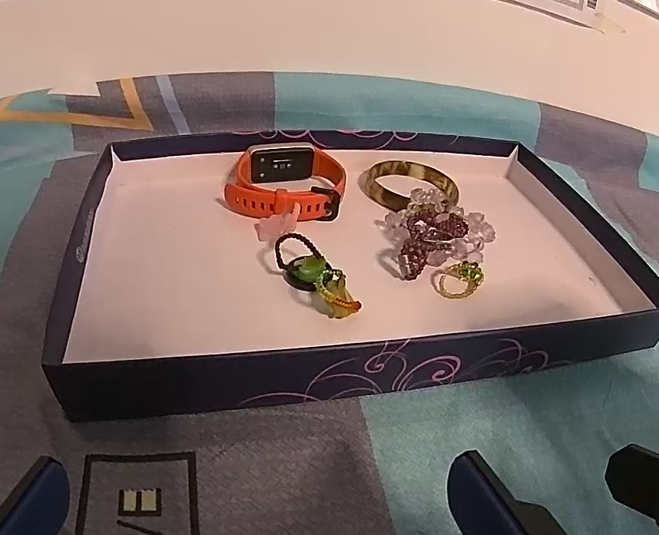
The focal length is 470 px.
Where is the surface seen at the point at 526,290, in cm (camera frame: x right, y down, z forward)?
(10.8, 1.0, 24.2)

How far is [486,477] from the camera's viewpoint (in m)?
0.093

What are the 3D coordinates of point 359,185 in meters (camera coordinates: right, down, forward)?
(0.020, -0.053, 0.304)

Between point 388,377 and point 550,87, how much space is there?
0.389m

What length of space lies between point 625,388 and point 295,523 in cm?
17.1

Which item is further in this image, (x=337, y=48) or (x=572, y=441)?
(x=337, y=48)

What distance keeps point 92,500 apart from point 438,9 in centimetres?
41.7

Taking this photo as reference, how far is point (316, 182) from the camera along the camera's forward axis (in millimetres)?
298

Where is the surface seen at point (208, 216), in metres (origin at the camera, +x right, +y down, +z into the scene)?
(-0.067, -0.029, 0.257)

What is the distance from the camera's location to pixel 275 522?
0.432ft

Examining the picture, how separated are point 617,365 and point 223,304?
0.648ft

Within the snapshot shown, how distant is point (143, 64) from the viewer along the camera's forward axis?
339mm

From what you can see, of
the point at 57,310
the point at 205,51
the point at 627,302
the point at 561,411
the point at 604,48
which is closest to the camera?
the point at 57,310

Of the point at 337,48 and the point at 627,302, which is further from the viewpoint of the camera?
the point at 337,48

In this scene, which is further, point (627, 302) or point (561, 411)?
point (627, 302)

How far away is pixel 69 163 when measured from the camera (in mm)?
301

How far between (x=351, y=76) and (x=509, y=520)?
1.197ft

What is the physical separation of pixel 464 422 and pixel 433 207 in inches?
5.47

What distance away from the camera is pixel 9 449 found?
5.18 inches

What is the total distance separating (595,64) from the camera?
0.404 metres

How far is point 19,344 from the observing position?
17.0 cm

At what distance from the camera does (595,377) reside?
0.650 feet

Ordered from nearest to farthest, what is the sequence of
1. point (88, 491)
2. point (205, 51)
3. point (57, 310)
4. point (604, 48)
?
point (88, 491) < point (57, 310) < point (205, 51) < point (604, 48)
